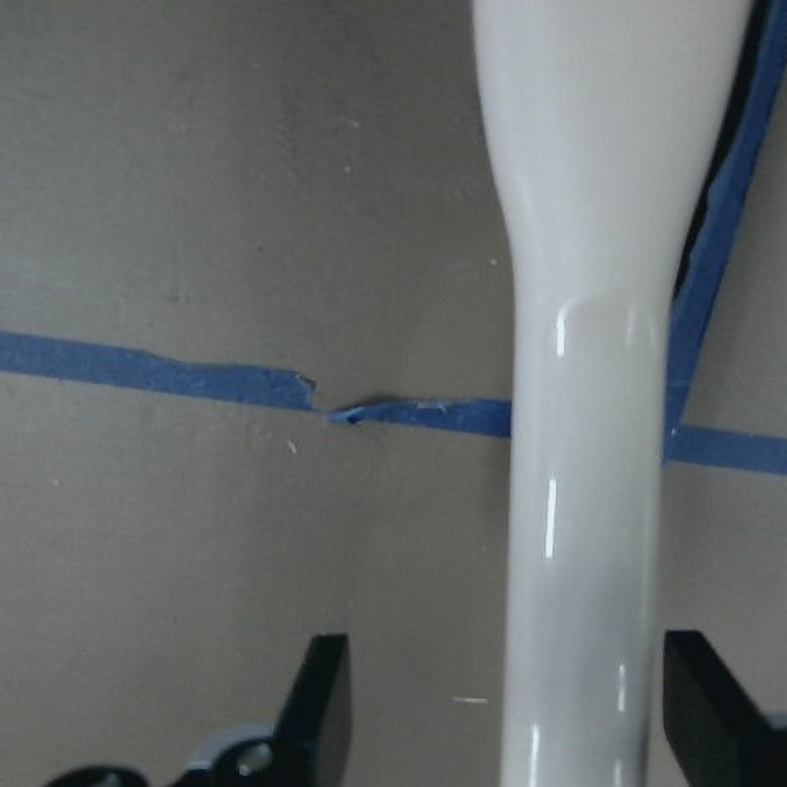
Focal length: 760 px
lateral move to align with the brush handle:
0.01 m right
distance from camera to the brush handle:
0.10 m
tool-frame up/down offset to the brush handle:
0.10 m up
